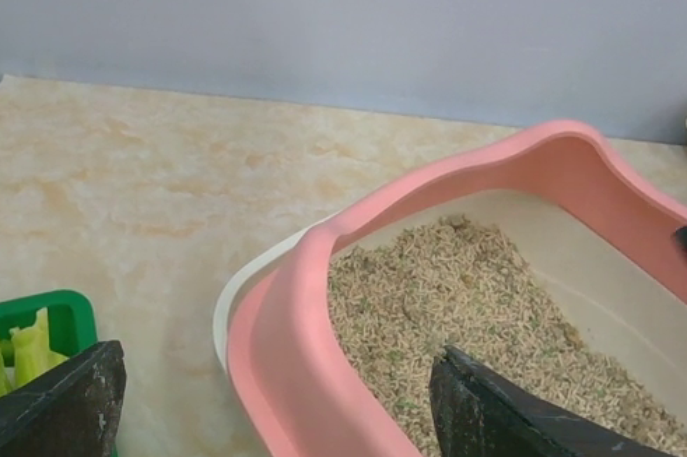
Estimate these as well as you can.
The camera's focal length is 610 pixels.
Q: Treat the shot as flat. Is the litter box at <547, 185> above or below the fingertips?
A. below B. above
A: B. above
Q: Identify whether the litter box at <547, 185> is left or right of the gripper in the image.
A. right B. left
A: A. right
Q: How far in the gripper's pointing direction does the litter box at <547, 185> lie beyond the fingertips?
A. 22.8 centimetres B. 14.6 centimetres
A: A. 22.8 centimetres
